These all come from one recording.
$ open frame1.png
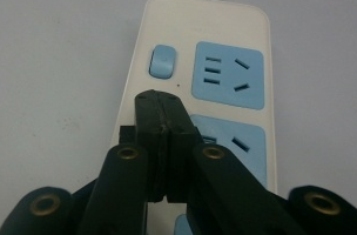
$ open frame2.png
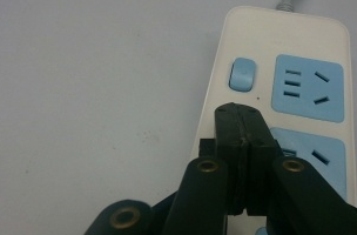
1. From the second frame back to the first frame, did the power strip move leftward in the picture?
Yes
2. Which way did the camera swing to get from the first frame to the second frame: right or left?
Left
